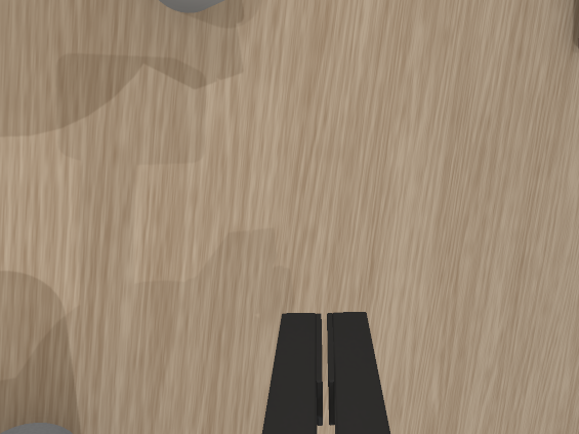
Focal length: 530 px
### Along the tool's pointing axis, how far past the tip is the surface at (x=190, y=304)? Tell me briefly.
It's 6.0 centimetres.

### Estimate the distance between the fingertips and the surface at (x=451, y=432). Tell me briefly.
Approximately 17.6 centimetres.

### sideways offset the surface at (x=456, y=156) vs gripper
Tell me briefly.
It's 5.6 centimetres right.

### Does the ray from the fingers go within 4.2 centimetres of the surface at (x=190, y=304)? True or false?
false

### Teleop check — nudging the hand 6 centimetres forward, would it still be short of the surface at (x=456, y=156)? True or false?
true

